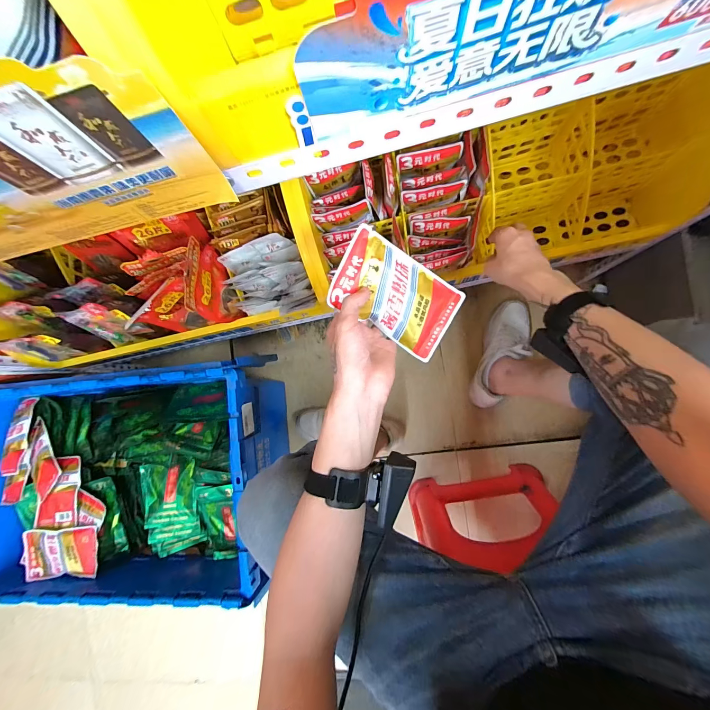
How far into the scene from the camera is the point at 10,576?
641 millimetres

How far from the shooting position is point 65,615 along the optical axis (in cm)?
101.4

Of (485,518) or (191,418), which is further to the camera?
(485,518)

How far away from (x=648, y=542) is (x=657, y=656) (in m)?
0.11

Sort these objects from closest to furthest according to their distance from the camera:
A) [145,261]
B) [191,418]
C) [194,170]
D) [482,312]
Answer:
1. [194,170]
2. [145,261]
3. [191,418]
4. [482,312]

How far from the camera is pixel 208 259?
1.824ft

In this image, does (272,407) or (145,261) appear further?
(272,407)

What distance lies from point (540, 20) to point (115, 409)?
85.3 centimetres

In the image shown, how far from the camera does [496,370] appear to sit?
72.1cm

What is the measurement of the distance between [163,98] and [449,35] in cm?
15.0

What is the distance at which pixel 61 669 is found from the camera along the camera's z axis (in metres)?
1.04

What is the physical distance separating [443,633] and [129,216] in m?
0.51

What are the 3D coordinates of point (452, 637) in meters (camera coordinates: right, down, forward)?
(0.109, 0.315, 0.350)

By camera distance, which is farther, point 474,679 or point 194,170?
point 474,679

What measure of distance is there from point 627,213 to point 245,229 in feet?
2.47

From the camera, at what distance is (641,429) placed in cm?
28.4

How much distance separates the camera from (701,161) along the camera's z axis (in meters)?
0.55

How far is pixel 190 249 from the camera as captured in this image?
50.7 centimetres

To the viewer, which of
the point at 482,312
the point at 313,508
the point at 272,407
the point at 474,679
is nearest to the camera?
the point at 313,508

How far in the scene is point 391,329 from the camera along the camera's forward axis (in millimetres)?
375

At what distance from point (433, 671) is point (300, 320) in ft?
1.92

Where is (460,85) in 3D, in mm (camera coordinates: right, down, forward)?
(64, -163, 189)

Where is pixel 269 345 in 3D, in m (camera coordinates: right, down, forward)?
(-0.252, -0.027, 0.923)
